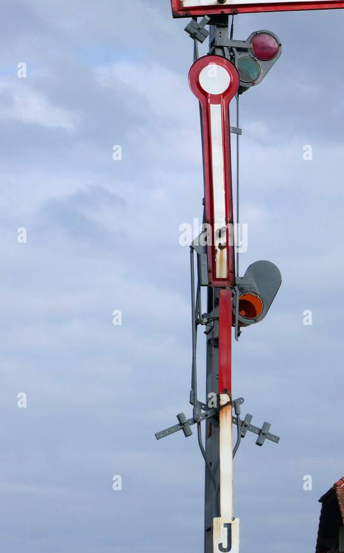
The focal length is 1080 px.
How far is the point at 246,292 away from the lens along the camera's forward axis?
12291 millimetres

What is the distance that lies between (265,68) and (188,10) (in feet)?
3.78

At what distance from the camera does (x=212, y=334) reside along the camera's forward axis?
1219 centimetres

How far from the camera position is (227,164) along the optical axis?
1227 centimetres

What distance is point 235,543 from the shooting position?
36.8ft

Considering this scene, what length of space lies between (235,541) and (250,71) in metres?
5.43

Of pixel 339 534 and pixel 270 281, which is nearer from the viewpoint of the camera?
pixel 270 281

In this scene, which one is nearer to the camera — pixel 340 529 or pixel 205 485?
pixel 205 485

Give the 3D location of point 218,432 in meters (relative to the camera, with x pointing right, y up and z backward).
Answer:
(0.50, -1.68, -11.62)

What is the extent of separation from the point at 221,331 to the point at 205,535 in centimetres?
222

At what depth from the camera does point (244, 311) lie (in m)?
12.3

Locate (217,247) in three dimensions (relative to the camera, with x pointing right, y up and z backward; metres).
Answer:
(0.52, 0.32, -12.19)

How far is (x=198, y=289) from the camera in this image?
12422 millimetres

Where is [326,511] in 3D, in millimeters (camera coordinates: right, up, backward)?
(5364, -8149, -37252)

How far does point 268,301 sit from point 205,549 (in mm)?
2846

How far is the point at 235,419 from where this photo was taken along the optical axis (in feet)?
38.2

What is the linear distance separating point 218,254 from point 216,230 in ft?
0.93

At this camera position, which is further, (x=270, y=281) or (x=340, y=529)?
(x=340, y=529)

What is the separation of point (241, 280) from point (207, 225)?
75 cm

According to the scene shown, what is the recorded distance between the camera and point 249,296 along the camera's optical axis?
12.3 metres

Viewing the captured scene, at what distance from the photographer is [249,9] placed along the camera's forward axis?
1262cm
